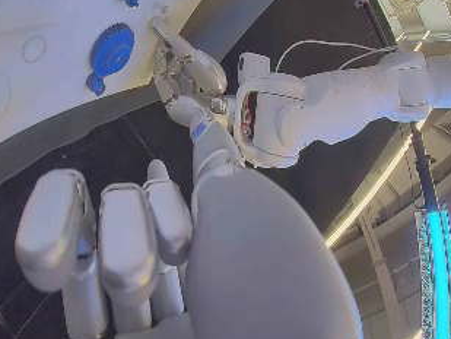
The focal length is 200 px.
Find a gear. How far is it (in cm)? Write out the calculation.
Location: (113, 47)
Endpoints: (99, 76), (124, 25)
Span in the image = √((124 - 99)² + (76 - 25)²) = 57 px
Physical span ≈ 5.8 cm
Distance = focal length × physical span / span in the image = 200 × 5.8 / 57 = 20.4 cm
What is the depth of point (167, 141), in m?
0.97
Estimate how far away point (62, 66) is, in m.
0.15
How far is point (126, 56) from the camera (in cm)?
21.3
